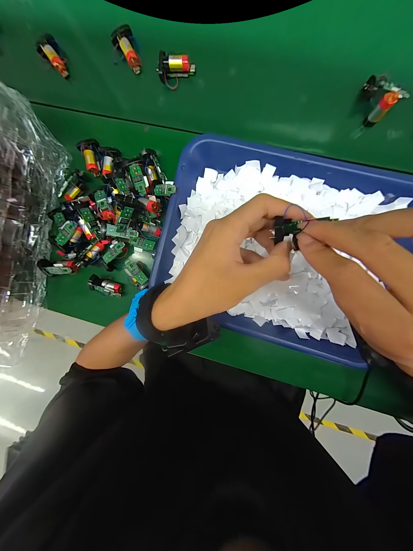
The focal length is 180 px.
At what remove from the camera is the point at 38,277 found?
1.054 feet

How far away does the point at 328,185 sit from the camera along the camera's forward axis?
24.9 centimetres

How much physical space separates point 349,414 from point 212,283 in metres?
1.38

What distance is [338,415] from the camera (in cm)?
102.8

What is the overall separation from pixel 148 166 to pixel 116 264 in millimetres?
159

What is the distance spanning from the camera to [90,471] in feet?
0.51

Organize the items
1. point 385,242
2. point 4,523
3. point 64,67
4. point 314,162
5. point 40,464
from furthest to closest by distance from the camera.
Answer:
point 64,67 > point 314,162 > point 40,464 > point 4,523 > point 385,242

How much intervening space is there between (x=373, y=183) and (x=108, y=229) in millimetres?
367

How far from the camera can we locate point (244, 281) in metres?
0.15

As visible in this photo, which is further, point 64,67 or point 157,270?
point 64,67

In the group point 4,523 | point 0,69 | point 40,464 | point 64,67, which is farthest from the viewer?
point 0,69

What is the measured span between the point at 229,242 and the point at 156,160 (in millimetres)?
226

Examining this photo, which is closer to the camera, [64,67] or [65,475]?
[65,475]

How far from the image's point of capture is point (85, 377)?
0.24m

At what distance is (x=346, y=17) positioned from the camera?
341 mm

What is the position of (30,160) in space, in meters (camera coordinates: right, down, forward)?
(-0.247, -0.162, 0.256)

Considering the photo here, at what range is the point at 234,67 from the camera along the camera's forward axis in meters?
0.28

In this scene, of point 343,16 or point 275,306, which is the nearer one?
point 275,306

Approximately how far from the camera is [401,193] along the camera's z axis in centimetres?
23.5

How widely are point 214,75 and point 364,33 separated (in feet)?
1.06

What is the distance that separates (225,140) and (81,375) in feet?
1.22

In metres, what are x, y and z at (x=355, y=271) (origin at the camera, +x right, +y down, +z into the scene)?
(0.087, -0.002, 0.106)

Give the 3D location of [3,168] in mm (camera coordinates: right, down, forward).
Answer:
(-255, -134, 228)
